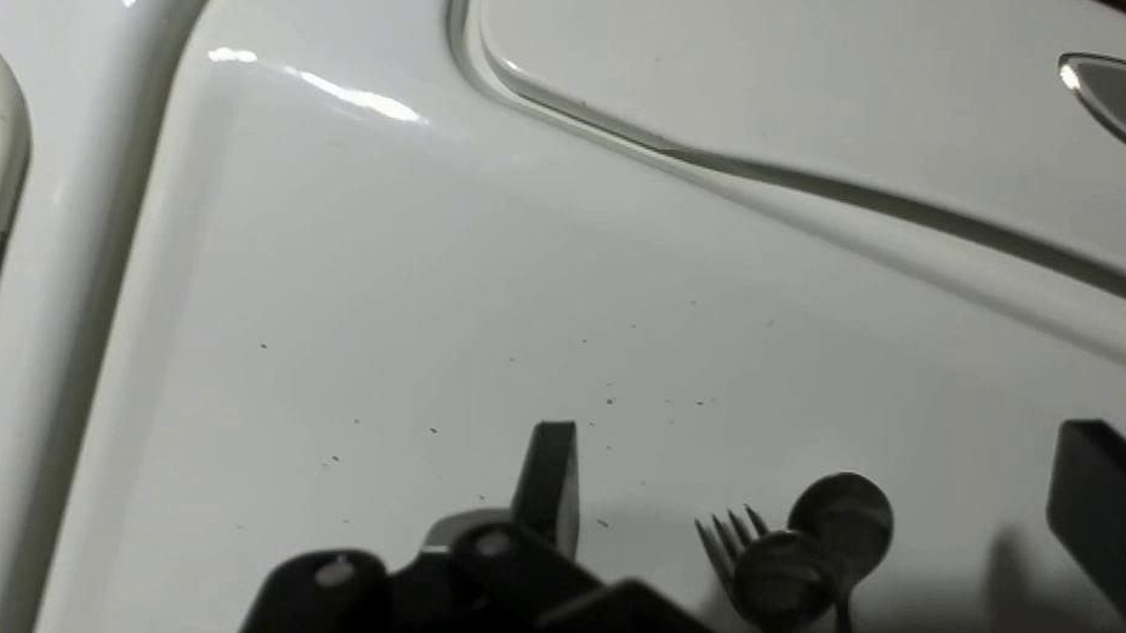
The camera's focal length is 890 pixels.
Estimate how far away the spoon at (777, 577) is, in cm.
34.7
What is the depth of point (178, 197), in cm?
32.8
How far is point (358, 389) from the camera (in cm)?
34.0
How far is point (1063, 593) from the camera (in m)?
0.34
